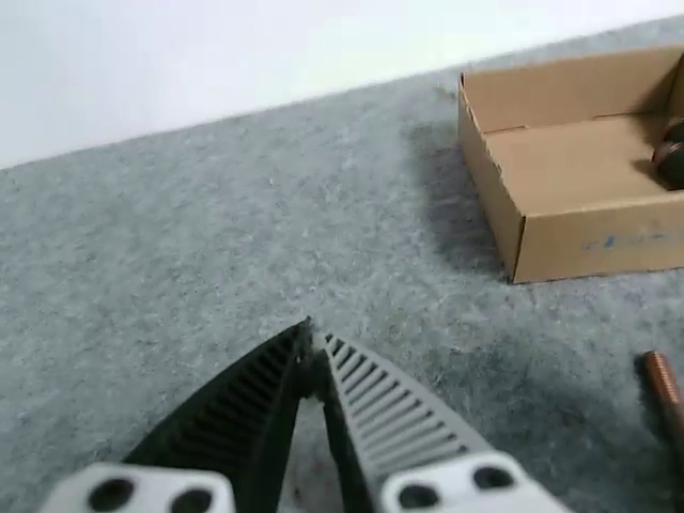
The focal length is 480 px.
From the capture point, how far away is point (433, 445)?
85mm

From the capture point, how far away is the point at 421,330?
25.4cm

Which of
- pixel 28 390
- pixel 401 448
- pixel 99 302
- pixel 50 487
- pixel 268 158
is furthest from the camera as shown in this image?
pixel 268 158

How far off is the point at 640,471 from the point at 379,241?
0.584ft

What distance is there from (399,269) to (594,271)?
4.14 inches

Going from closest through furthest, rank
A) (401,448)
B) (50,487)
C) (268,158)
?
(401,448) < (50,487) < (268,158)

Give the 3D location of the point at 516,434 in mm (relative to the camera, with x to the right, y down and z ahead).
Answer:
(76, 78, 210)

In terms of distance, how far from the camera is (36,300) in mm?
320

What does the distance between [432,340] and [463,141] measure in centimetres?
16.5

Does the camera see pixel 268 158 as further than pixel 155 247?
Yes

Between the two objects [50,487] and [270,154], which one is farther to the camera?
[270,154]

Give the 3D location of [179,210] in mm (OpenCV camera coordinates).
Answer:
(-123, -35, 366)

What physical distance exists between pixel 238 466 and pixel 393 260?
8.67 inches

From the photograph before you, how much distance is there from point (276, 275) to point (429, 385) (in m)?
0.12

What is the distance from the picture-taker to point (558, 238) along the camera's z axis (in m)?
0.24

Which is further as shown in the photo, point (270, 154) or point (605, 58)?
point (270, 154)

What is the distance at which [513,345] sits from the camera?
9.43 inches

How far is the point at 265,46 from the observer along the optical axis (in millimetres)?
418

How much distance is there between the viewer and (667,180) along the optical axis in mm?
303

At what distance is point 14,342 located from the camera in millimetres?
296

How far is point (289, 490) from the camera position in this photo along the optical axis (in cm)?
20.9

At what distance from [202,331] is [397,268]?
0.392 feet

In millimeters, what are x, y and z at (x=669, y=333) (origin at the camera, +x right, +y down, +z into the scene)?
(158, 38, 232)
